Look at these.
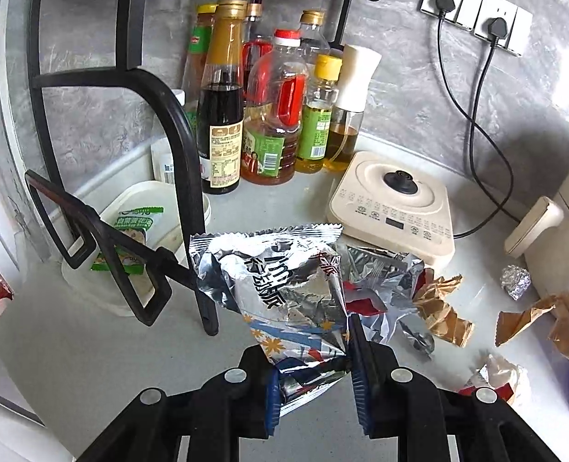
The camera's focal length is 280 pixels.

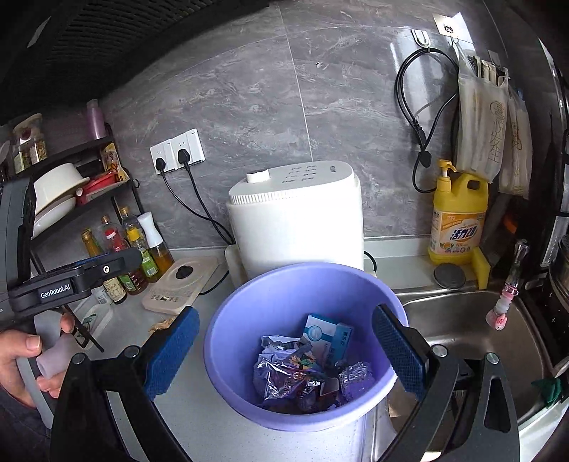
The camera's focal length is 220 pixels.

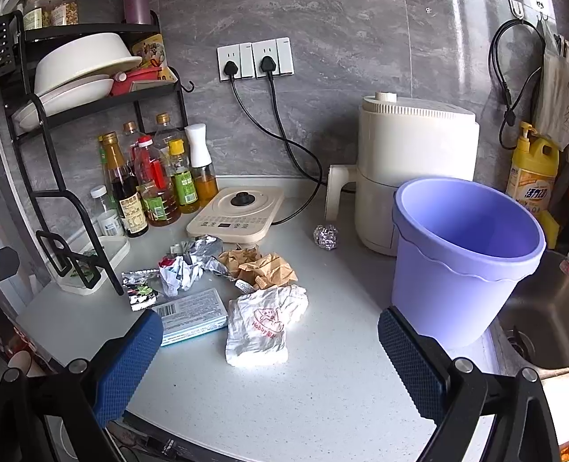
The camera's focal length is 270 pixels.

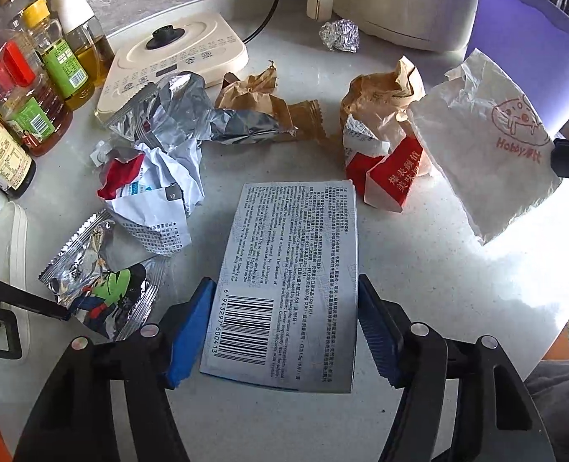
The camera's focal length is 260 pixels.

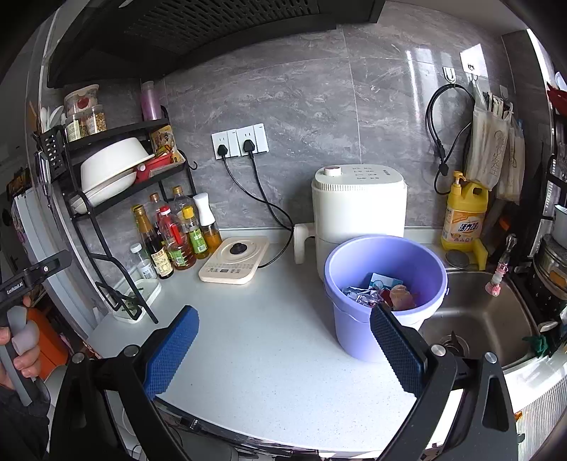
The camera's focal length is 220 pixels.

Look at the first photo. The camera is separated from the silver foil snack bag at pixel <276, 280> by 0.092 m.
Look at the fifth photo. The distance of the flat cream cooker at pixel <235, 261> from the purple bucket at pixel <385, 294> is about 0.430 m.
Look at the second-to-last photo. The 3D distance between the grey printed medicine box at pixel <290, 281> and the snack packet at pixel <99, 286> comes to 0.096 m.
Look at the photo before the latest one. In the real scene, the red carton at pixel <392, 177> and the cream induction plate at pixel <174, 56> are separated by 0.256 m, point to point.
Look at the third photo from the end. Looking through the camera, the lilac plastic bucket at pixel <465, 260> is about 0.194 m away.
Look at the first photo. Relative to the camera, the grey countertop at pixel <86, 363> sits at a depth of 0.184 m.
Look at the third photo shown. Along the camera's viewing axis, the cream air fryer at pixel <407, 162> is 0.353 m out.
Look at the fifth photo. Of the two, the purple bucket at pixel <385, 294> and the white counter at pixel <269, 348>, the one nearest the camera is the purple bucket.
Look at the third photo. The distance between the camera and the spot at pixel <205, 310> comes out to 0.354 m.
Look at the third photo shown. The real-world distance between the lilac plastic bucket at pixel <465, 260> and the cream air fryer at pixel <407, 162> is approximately 0.202 m.
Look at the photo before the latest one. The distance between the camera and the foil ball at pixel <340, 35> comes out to 0.219 m.
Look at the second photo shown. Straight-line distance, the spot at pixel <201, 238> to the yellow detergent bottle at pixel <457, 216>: 0.665 m.
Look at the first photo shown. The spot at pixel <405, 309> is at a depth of 0.224 m.
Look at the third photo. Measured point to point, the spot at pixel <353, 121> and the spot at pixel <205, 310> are 0.483 m apart.
